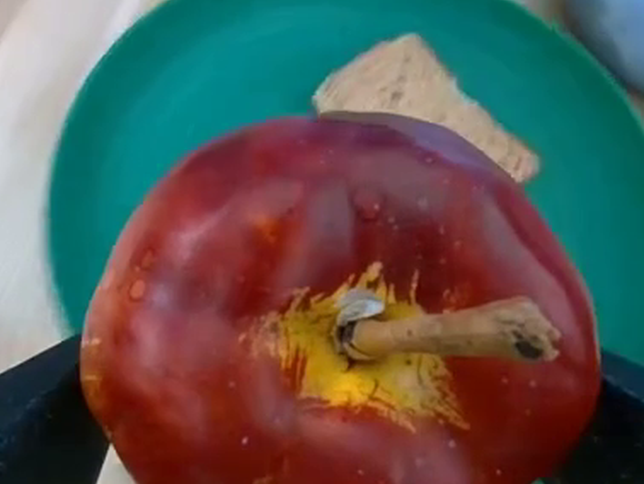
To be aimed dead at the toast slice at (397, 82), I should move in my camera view up.
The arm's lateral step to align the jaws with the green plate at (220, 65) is 2.9cm to the left.
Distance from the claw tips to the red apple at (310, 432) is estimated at 3.5cm.
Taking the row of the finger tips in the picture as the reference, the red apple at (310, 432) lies below it.
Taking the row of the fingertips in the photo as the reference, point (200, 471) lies below it.
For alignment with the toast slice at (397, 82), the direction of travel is right.
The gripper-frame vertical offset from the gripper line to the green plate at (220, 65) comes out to 4.6cm up.
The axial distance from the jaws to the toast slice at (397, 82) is 18.6cm.
